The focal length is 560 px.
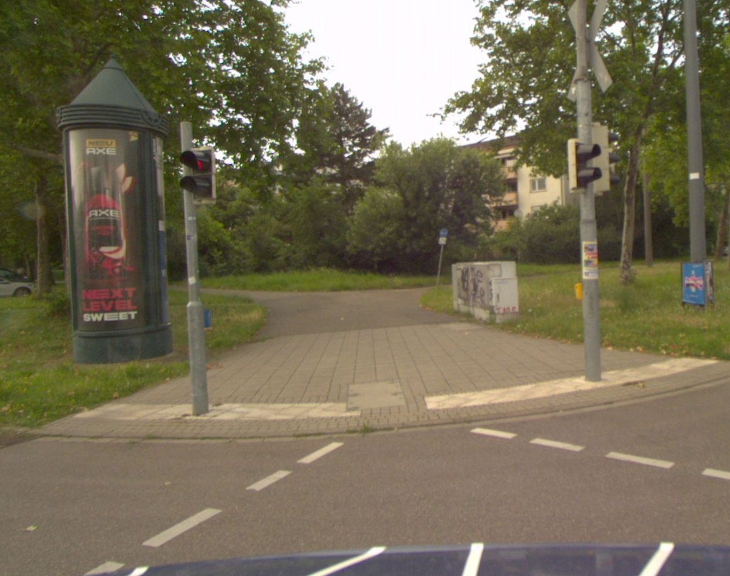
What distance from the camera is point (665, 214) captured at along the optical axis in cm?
4793

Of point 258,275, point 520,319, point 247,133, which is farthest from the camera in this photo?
point 258,275

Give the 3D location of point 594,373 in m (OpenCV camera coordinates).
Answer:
(2.76, 1.03, 6.32)

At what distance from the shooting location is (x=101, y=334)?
10.5 m

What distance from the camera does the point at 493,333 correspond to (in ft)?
39.5

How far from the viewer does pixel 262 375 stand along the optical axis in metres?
9.56

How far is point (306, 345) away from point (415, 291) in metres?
14.3

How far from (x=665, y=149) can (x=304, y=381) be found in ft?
73.5

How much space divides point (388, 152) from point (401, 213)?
12.3 feet

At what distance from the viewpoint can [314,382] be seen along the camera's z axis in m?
8.60

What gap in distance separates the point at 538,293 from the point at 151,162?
12.4 metres

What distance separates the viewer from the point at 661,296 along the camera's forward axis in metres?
15.5

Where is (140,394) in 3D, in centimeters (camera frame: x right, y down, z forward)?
(-297, 146, 867)

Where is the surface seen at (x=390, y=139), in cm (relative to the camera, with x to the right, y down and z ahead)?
(170, -844, 3172)

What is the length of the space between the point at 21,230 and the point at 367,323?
3395 cm

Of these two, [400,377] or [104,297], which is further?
[104,297]

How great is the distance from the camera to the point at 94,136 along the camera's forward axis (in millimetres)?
10388

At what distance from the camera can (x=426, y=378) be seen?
8126 millimetres

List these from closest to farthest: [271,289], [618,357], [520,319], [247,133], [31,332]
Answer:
[618,357] → [520,319] → [31,332] → [247,133] → [271,289]

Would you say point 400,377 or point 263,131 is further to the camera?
point 263,131

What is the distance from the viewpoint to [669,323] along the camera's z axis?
10.1m

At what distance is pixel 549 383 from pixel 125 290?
7354 mm

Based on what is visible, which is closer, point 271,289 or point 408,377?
point 408,377
